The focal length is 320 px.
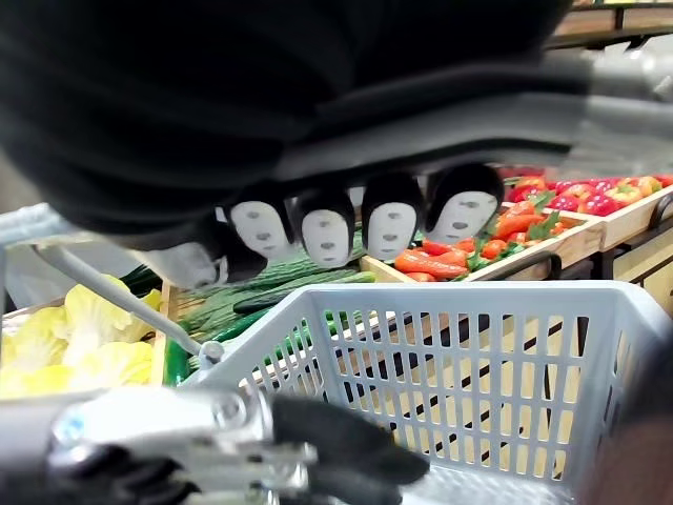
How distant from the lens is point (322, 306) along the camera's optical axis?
0.30m

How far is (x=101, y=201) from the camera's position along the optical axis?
60mm

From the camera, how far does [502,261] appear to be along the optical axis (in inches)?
24.17

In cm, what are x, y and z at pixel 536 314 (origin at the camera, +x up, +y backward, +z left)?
(-3.4, -22.0, -14.5)

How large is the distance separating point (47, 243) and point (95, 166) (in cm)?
9.2

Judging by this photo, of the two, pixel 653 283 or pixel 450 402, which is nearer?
pixel 450 402

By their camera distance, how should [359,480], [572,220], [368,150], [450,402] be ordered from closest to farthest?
[368,150] < [359,480] < [450,402] < [572,220]

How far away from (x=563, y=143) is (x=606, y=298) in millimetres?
175

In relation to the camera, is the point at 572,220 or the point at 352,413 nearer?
the point at 352,413

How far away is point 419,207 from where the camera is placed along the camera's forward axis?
75mm

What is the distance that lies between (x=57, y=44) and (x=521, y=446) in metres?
0.39

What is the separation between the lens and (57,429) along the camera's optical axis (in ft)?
0.32

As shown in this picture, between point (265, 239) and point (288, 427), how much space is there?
0.08 meters

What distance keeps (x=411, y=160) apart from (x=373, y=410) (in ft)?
0.96

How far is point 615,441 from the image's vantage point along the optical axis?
17.7cm

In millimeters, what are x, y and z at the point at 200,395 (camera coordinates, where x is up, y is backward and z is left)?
(-50, -122, 49)

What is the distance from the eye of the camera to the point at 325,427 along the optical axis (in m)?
0.13

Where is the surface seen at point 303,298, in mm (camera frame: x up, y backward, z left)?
(-31, -290, 23)

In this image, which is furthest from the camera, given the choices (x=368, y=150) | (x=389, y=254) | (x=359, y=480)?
(x=359, y=480)

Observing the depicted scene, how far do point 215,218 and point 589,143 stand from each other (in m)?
0.08

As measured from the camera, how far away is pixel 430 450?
0.29 meters

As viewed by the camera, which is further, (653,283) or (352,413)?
(653,283)

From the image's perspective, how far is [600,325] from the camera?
19.3 cm
